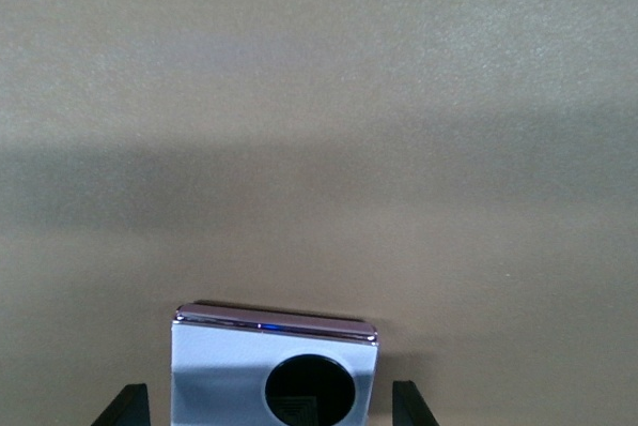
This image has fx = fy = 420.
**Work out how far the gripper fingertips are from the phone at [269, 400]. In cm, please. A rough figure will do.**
2

